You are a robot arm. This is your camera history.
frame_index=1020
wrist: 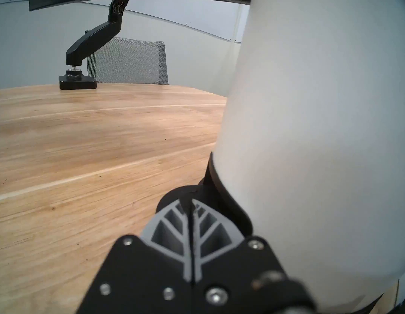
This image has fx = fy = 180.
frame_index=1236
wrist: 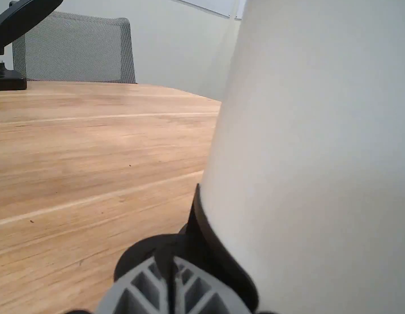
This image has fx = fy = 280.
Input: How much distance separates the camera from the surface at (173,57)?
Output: 222.5 centimetres
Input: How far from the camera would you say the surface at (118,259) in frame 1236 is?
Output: 14.1 centimetres
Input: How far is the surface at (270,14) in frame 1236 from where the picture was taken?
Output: 8.2 centimetres
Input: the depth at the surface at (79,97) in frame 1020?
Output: 37.7 centimetres
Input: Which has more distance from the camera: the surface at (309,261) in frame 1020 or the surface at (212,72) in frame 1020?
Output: The surface at (212,72) in frame 1020
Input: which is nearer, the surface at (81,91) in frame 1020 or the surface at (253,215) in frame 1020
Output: The surface at (253,215) in frame 1020
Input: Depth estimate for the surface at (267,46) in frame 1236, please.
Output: 8.2 centimetres
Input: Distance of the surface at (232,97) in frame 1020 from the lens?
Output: 9.9 centimetres
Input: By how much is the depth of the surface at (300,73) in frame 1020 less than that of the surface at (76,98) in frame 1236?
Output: 42.2 centimetres
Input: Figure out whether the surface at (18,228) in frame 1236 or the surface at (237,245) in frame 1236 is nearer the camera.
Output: The surface at (237,245) in frame 1236
